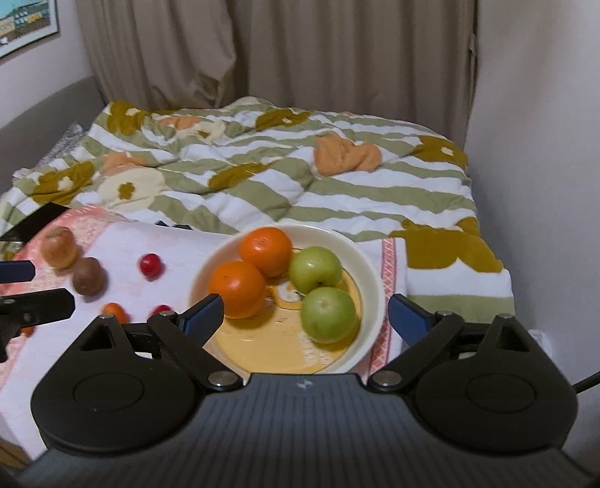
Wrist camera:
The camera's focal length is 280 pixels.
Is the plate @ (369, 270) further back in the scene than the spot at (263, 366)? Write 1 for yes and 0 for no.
1
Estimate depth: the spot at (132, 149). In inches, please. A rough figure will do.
Depth: 38 in.
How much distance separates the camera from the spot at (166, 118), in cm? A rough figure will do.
It's 106 cm away.
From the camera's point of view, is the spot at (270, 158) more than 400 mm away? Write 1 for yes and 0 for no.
1
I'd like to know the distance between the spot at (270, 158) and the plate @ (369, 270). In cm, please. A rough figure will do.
~67 cm
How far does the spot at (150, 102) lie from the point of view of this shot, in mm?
Estimated at 1338 mm.
